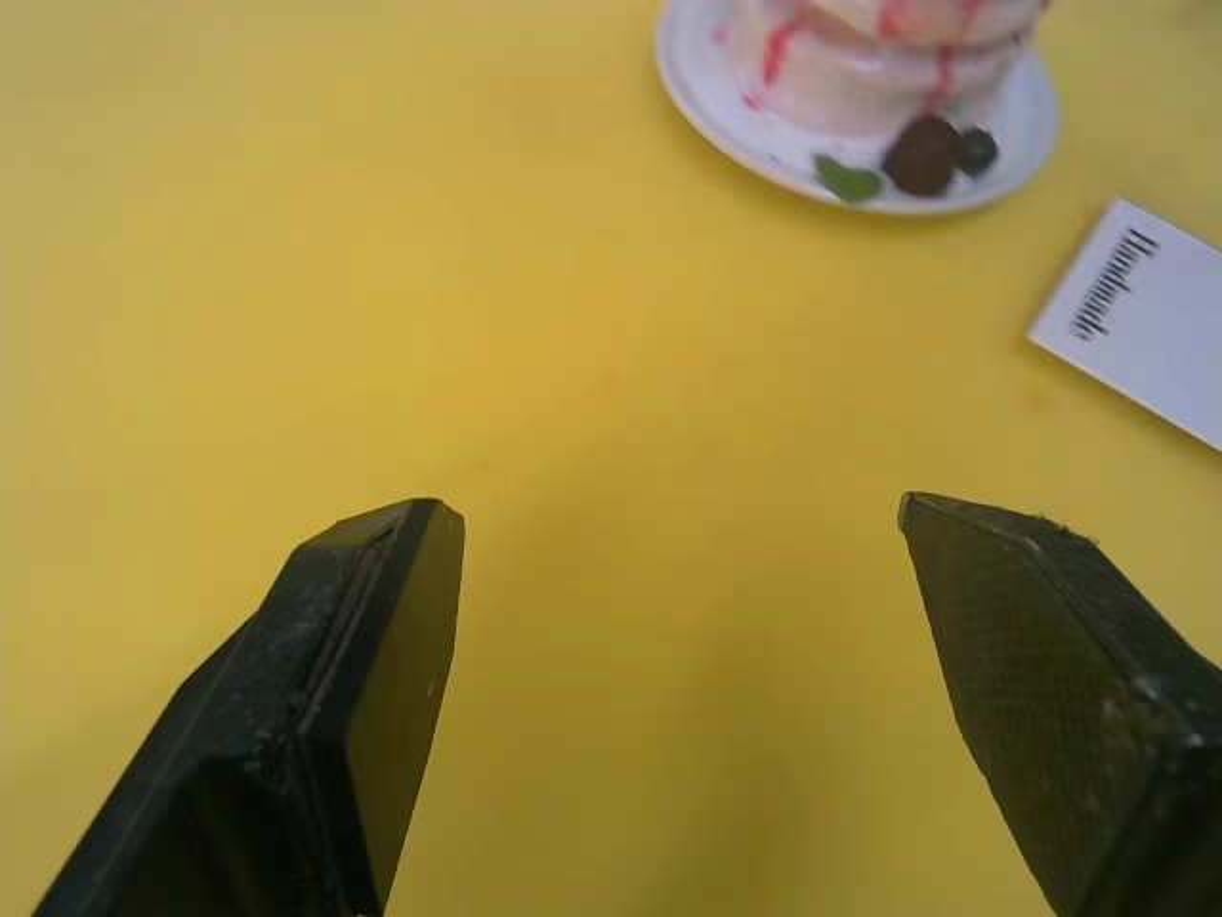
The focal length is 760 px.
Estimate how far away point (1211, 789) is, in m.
0.055
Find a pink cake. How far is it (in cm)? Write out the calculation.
Position in the image: (854, 67)
Opposite edges: (747, 68), (1009, 68)
Span in the image = 1009 − 747 = 262 px
Real span ≈ 6.9 cm
Distance = focal length × real span / span in the image = 760 × 6.9 / 262 = 20.0 cm
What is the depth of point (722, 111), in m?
0.212
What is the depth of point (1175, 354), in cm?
18.4
